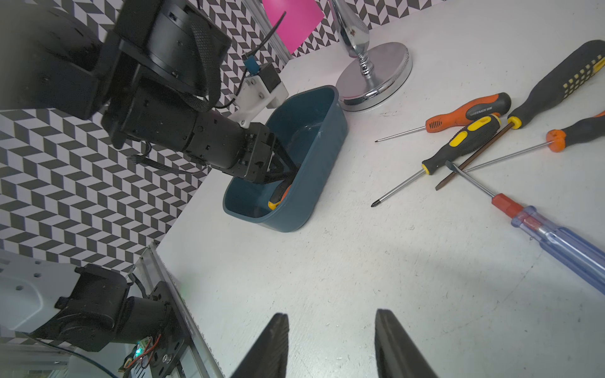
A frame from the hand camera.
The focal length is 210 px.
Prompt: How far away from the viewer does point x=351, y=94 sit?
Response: Approximately 37.5 cm.

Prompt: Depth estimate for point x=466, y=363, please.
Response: Approximately 15.6 cm.

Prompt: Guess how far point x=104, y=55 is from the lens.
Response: Approximately 16.9 cm.

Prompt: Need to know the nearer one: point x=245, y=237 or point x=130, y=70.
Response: Point x=130, y=70.

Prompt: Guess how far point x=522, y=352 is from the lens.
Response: Approximately 14.4 cm.

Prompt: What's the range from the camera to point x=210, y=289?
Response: Approximately 34.3 cm.

